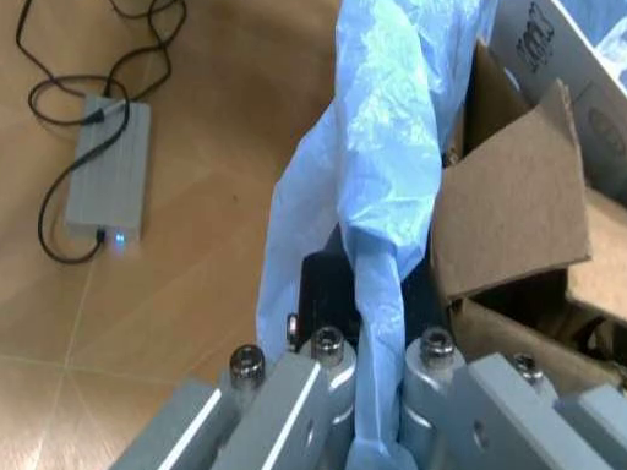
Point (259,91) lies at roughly 43.6 in from the camera.
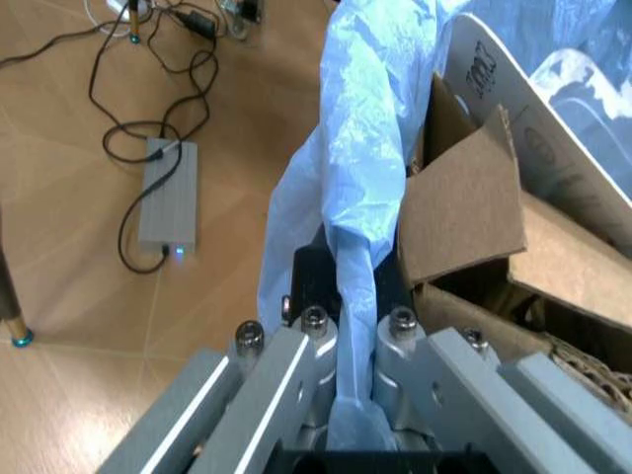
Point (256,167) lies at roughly 40.4 in from the camera.
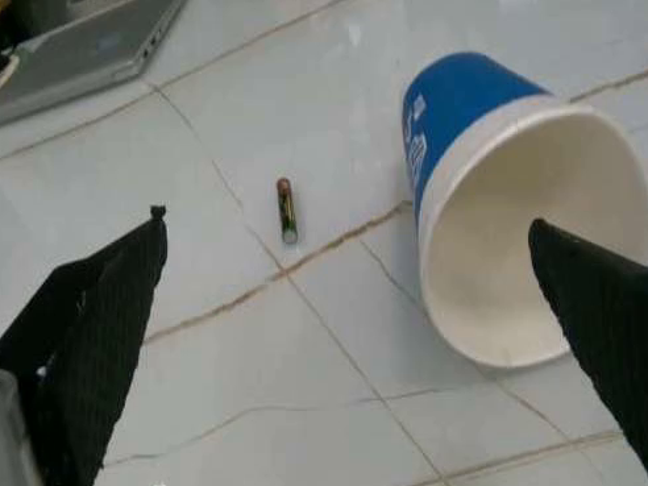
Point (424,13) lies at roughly 14.5 in from the camera.
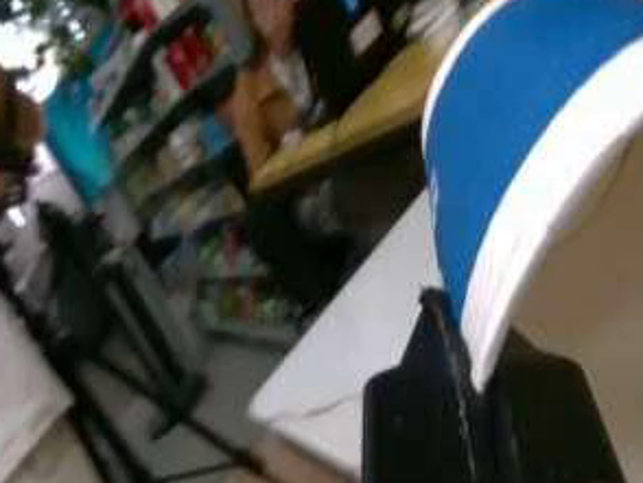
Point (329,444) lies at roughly 24.7 in from the camera.
